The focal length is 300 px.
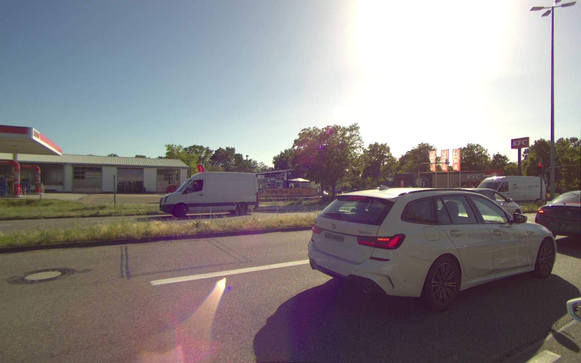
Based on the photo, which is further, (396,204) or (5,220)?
(5,220)

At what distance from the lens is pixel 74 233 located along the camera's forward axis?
23.4 ft

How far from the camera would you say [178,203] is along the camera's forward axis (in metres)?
16.9

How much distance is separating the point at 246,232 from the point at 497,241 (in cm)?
630

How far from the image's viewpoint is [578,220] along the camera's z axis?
747cm

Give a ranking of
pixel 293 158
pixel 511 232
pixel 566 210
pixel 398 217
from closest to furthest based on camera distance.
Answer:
pixel 398 217 → pixel 511 232 → pixel 566 210 → pixel 293 158

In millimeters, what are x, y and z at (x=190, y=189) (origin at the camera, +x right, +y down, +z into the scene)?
(-5931, 348, 17226)

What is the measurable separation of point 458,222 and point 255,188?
52.5ft

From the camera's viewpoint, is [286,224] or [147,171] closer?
[286,224]

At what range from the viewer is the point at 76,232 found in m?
7.19

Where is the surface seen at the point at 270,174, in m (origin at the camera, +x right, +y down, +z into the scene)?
(-3.65, -1.56, 50.15)

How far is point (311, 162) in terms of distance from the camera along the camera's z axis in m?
32.1

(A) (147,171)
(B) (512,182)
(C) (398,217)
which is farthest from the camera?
(A) (147,171)

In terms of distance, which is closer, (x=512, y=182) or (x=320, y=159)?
(x=512, y=182)

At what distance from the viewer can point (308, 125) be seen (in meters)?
31.2

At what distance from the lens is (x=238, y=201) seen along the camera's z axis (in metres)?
18.6

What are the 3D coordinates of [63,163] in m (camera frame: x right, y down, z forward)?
(-35.33, -2.96, 45.85)

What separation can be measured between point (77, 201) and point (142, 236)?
72.0 feet

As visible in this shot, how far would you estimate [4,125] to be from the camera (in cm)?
2519

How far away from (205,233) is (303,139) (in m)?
24.2

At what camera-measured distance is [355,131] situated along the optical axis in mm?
31417

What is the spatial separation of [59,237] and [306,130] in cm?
2846

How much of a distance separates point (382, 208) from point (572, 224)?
7.25 metres
